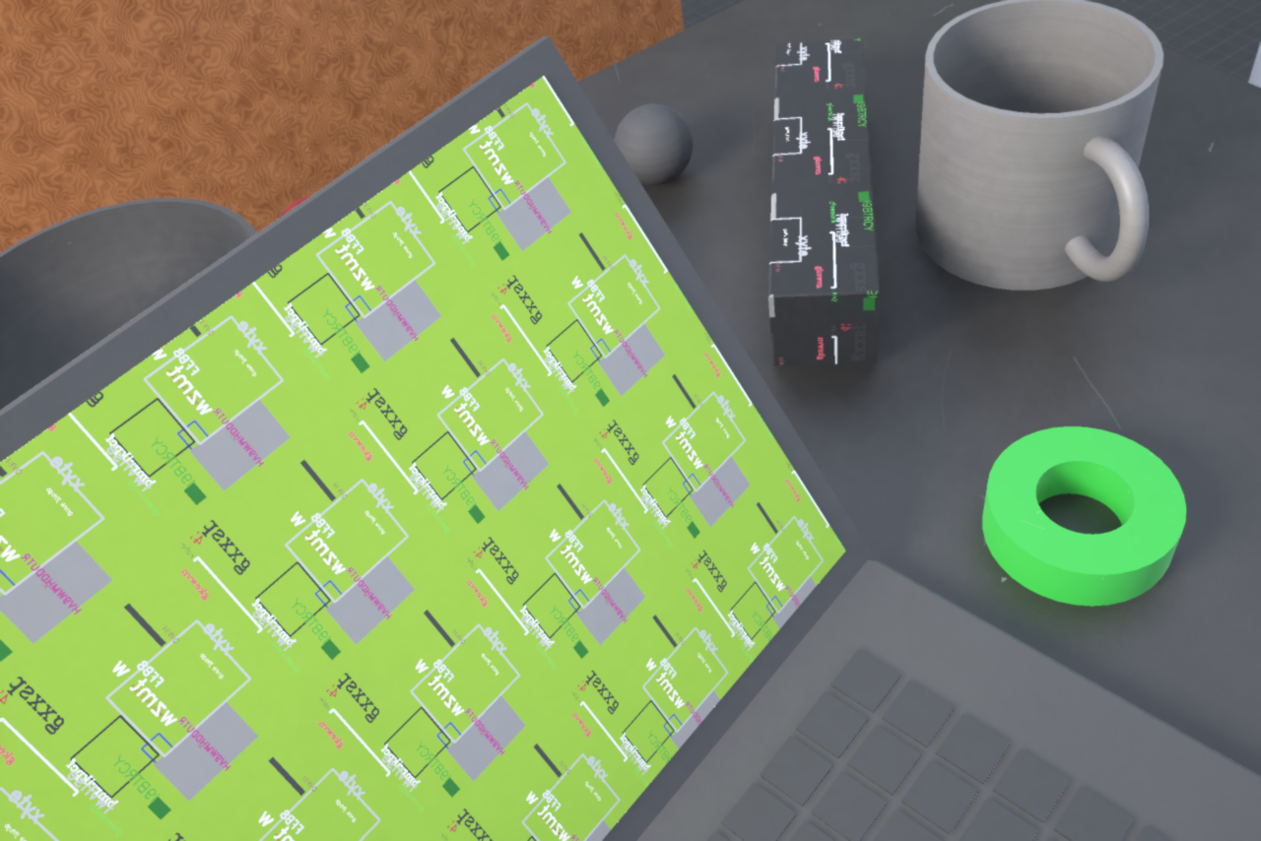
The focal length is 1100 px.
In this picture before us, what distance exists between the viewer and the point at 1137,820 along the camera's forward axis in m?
0.31

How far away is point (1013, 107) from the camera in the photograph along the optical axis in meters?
0.51

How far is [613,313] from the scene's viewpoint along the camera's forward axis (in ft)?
1.08

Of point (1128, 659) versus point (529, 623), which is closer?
point (529, 623)

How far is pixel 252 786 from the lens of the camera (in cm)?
27.0

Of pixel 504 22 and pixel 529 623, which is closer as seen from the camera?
pixel 529 623

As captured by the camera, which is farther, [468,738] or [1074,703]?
[1074,703]

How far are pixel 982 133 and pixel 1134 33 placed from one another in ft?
0.28

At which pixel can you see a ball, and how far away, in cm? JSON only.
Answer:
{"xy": [655, 143], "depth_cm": 53.5}

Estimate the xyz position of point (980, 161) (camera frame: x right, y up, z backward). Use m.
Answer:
(0.140, 0.103, -0.440)

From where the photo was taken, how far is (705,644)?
13.57 inches

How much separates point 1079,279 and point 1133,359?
5.1cm

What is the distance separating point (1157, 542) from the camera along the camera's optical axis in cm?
36.4

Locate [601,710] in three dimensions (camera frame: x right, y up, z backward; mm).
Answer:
(-9, -85, -324)

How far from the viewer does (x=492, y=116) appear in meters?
0.31

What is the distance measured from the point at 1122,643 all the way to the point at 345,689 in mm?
248

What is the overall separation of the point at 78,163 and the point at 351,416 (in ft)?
2.04

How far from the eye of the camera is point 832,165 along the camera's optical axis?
48.8cm
